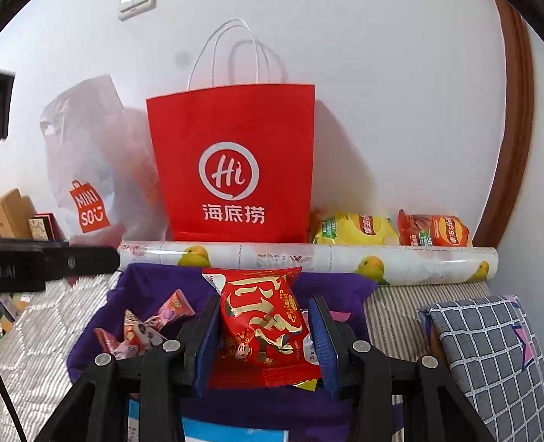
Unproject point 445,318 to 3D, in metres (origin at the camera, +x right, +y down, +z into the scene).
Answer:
(0.227, 0.121, 0.224)

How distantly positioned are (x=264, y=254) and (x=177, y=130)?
0.678 feet

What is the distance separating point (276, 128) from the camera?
277 millimetres

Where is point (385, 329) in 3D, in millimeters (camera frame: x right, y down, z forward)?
(153, 142, 265)

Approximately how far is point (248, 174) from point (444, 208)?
43.6 centimetres

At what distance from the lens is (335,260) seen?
31.0cm

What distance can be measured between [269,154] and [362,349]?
0.263 metres

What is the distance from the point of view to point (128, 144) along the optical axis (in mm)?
321

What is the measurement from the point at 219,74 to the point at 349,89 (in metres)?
0.222

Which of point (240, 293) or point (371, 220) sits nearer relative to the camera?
point (240, 293)

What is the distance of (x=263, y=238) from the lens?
360 mm

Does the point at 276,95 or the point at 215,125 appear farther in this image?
the point at 215,125

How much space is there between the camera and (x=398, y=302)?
0.304 metres

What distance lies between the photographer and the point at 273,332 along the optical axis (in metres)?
0.093

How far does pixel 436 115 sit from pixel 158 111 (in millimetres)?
473

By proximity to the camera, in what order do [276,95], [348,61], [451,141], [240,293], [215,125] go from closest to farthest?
1. [240,293]
2. [276,95]
3. [215,125]
4. [348,61]
5. [451,141]

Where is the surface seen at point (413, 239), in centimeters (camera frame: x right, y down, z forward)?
(26.1, 2.9, 37.8)

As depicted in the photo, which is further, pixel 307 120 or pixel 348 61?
pixel 348 61

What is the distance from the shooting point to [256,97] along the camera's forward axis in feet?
0.850

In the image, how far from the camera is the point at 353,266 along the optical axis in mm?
306

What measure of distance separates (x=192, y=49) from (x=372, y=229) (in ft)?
1.481

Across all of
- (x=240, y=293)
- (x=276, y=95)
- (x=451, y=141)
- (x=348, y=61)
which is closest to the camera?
(x=240, y=293)

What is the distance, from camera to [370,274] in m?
0.303
